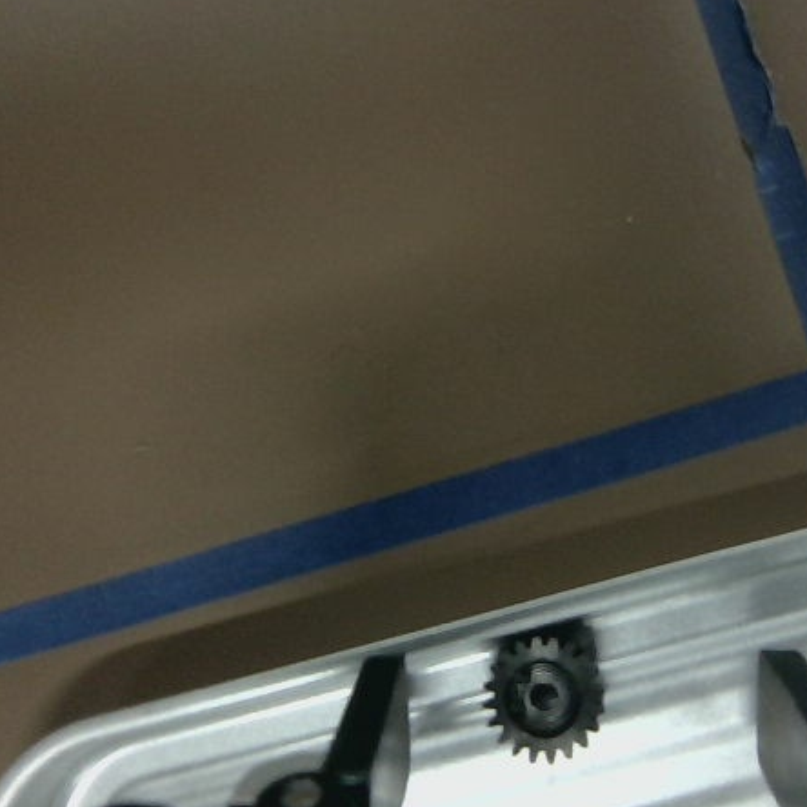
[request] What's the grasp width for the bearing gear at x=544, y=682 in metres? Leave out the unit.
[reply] 0.020
